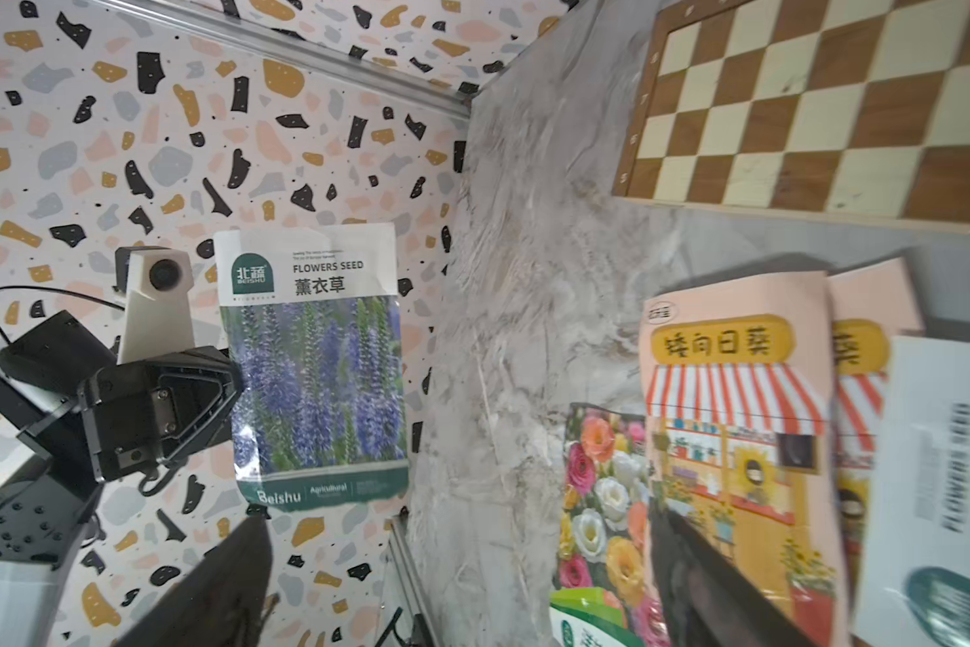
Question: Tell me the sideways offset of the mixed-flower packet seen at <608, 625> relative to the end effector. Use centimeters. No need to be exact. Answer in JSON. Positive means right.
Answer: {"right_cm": 10}

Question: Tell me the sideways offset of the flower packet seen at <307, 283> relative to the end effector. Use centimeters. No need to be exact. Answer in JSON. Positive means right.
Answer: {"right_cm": -9}

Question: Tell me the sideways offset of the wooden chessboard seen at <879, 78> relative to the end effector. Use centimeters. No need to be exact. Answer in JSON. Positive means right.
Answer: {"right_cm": 16}

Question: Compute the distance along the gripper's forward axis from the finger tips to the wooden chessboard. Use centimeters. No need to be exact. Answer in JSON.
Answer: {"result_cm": 13}

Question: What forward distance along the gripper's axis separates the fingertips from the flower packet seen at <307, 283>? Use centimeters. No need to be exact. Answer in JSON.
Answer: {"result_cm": 17}

